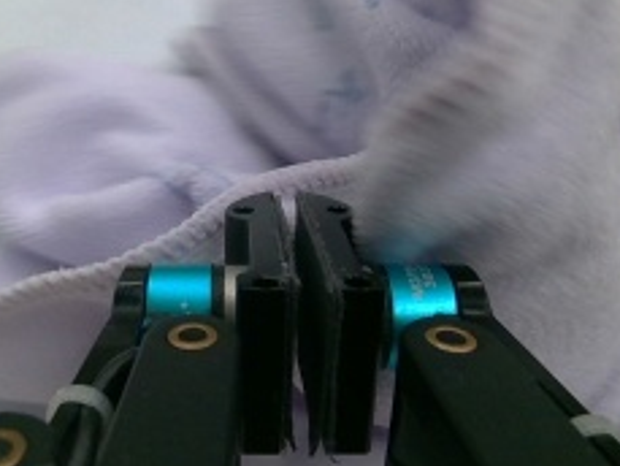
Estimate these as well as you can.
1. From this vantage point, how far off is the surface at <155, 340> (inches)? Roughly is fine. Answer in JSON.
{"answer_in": 3}
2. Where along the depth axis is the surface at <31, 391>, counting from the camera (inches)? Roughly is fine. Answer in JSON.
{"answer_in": 4}
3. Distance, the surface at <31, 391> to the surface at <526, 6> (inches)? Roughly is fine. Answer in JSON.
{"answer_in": 4}
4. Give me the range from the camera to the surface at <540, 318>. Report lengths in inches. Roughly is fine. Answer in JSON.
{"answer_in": 4}
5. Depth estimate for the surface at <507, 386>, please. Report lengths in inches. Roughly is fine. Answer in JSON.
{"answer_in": 3}
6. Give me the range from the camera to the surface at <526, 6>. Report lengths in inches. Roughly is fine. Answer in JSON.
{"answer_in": 3}
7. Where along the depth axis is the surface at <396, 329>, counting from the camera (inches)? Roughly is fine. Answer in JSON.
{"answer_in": 3}
